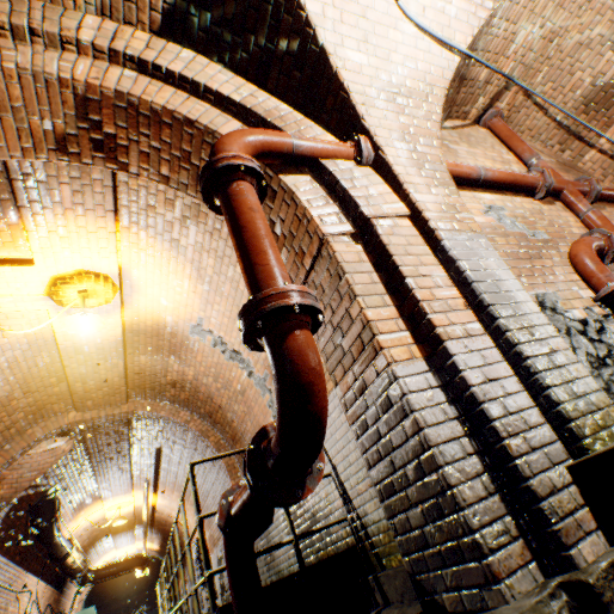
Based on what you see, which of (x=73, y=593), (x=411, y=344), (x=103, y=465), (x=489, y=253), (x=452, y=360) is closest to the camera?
(x=452, y=360)

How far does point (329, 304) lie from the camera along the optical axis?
260 centimetres

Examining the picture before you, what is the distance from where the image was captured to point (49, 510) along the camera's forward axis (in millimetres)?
9358

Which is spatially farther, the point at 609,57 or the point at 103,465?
the point at 103,465

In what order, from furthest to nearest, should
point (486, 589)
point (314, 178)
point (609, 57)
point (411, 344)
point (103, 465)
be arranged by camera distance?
point (103, 465)
point (609, 57)
point (314, 178)
point (411, 344)
point (486, 589)

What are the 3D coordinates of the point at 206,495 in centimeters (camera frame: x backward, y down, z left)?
(-1054, 504, 265)

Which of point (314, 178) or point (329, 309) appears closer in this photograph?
point (329, 309)

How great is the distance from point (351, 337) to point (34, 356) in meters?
5.48

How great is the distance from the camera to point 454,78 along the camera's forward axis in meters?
4.01

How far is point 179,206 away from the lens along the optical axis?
14.4 feet

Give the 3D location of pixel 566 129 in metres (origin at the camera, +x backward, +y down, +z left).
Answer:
(-5.28, -2.59, -3.81)

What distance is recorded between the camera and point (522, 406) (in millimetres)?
1918

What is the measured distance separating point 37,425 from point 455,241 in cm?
782

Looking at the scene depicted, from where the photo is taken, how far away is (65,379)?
21.9 ft

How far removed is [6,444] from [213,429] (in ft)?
10.9

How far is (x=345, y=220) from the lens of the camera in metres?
2.68

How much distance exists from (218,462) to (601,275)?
26.6ft

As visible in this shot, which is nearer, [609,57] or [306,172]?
[306,172]

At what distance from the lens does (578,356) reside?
251 centimetres

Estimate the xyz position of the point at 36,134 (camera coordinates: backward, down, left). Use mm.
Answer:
(-2993, -1278, 1983)

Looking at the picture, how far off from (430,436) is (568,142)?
5.75 meters

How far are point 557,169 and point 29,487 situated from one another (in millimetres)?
11370

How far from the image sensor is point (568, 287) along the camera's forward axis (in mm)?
3074
